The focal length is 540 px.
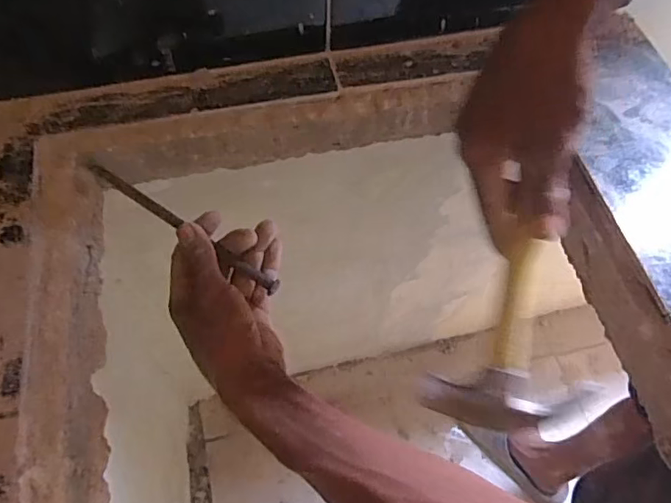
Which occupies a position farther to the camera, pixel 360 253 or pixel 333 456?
pixel 360 253

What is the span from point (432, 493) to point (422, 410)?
3.159 ft

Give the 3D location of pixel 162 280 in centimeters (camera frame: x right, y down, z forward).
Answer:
(-25.6, 4.3, 79.0)

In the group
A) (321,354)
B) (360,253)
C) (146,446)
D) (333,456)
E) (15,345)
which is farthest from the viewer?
(321,354)

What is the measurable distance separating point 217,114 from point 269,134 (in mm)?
49

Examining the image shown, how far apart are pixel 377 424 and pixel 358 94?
2.957ft

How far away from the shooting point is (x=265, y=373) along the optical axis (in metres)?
0.36

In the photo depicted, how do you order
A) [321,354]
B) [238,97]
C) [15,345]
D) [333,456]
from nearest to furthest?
[333,456] < [15,345] < [238,97] < [321,354]

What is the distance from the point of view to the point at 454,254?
0.91 meters

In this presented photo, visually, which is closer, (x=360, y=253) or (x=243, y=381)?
(x=243, y=381)

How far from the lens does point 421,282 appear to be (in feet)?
3.18

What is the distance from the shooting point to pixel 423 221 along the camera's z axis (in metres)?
0.79

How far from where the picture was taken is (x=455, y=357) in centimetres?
125.0

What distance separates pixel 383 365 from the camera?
4.113ft

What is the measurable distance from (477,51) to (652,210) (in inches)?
7.95

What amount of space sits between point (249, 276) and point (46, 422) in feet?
0.57

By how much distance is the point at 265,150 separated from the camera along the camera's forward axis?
0.48 metres

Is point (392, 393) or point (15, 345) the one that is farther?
point (392, 393)

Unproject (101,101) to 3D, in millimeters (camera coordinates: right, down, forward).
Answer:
(-194, -125, 444)

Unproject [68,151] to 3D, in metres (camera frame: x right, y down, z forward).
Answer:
(-0.217, -0.082, 0.435)

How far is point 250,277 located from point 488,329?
97.4 cm

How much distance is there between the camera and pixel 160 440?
1.09 m

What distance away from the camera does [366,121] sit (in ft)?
1.58
